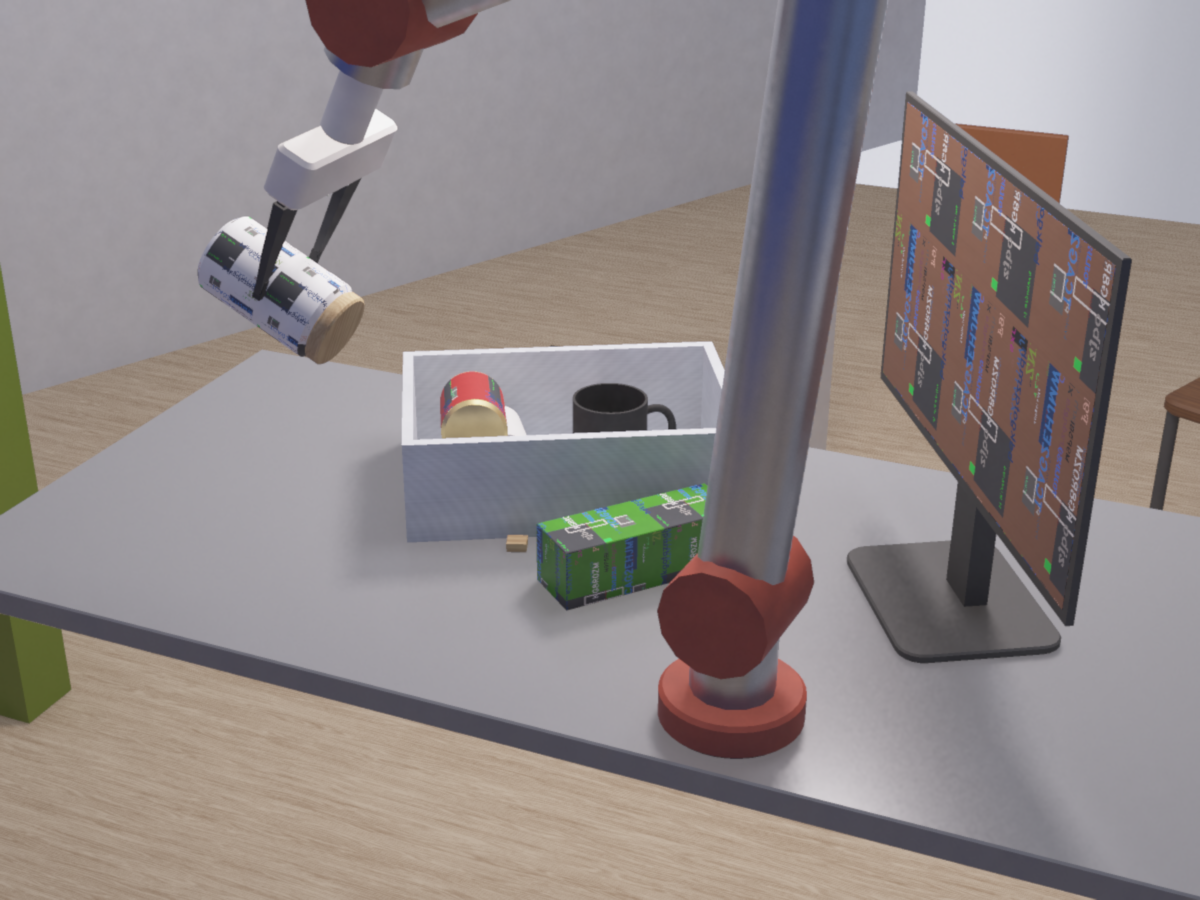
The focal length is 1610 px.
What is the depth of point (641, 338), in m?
4.81
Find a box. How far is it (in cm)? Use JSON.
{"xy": [619, 547], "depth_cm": 165.3}
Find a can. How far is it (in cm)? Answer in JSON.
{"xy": [472, 407], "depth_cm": 176.1}
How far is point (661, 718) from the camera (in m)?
1.47
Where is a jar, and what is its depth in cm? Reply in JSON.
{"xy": [289, 296], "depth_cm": 149.9}
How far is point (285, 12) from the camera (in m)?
4.59
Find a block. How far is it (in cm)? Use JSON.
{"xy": [517, 543], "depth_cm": 175.7}
